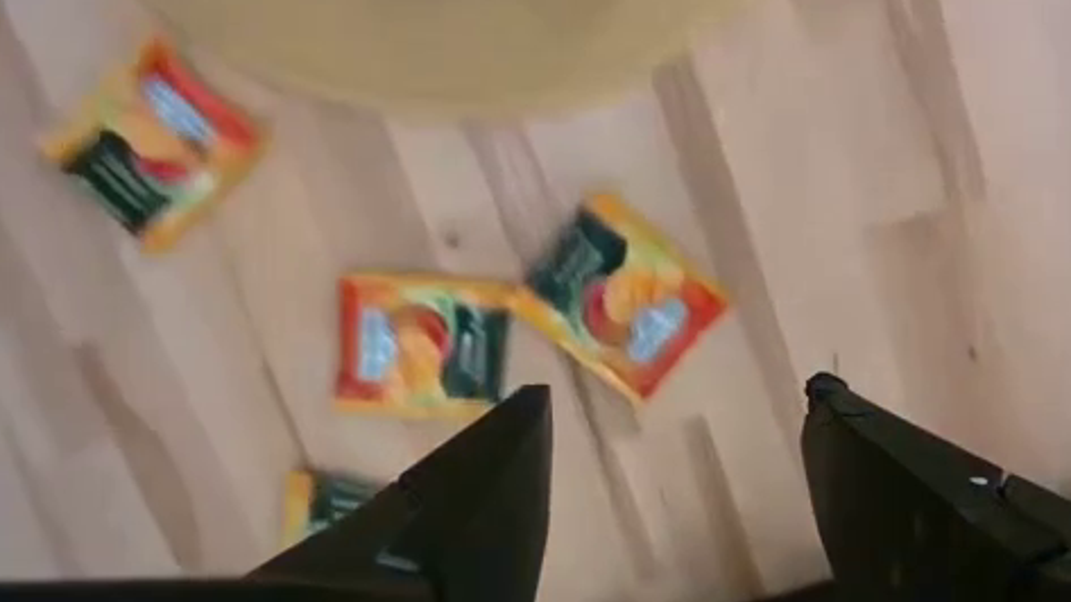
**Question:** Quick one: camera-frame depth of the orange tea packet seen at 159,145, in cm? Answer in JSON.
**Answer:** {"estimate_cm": 31.1}

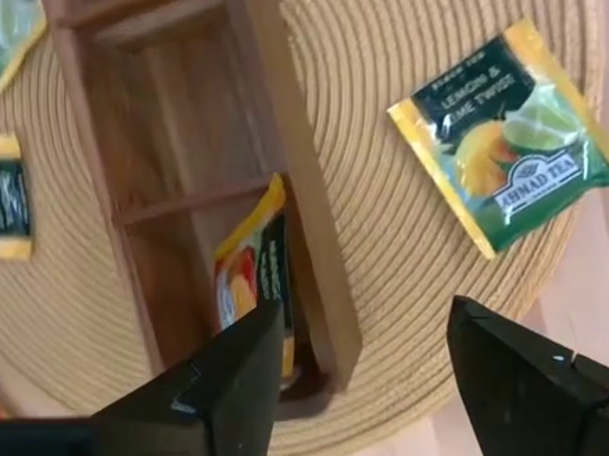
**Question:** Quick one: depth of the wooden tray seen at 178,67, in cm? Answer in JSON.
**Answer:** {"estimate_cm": 20.4}

